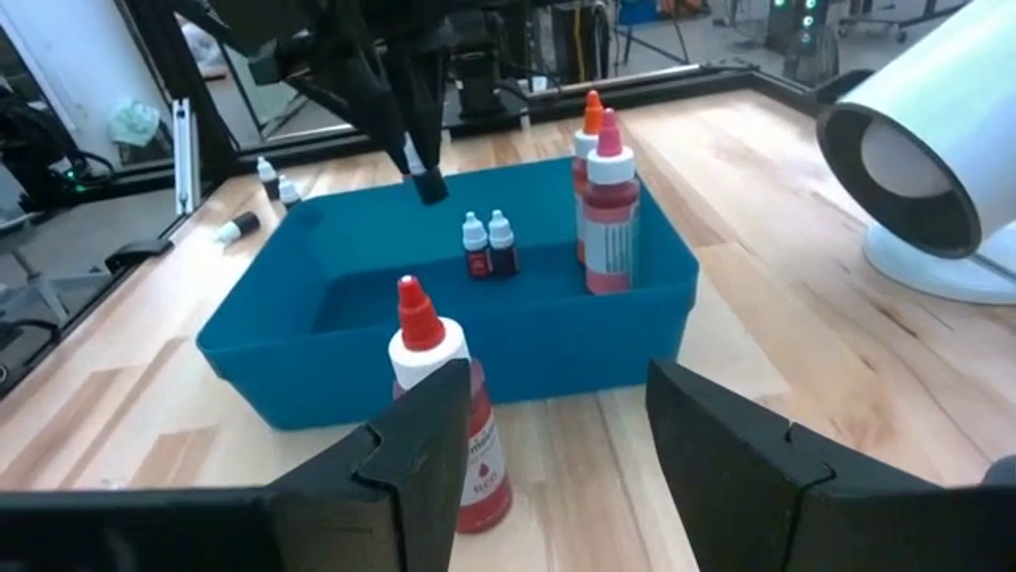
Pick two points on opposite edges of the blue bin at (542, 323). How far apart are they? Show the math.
Real size: about 24.9 cm
Edge pixels: (203, 328), (692, 258)
Size in the image = sqrt((692 - 203)^2 + (328 - 258)^2) = 494 px
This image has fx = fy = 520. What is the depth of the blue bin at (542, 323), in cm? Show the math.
Distance = focal length * real size / size in the image = 520 * 24.9 / 494 = 26.2 cm
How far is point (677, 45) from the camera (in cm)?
350.0
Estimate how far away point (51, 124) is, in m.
0.67
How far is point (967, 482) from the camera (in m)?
0.21
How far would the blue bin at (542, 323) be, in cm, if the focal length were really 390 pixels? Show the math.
Distance = focal length * real size / size in the image = 390 * 24.9 / 494 = 19.7 cm
